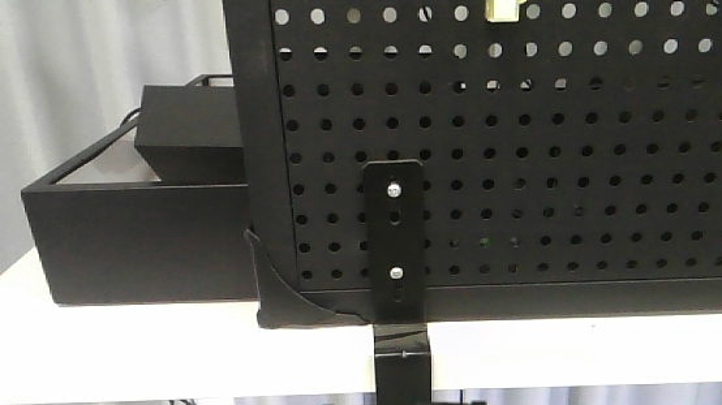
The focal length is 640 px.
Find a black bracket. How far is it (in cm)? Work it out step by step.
Pixel: (392, 182)
Edge pixels: (373, 299), (424, 297)
Size in the image = sqrt((424 - 373)^2 + (299 - 297)^2) = 51 px
Physical size: about 2.8 cm
Depth = focal length * physical size / size in the image = 640 * 2.8 / 51 = 35.1 cm
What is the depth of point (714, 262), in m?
0.351
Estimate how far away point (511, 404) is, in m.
1.270
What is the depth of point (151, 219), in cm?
36.5
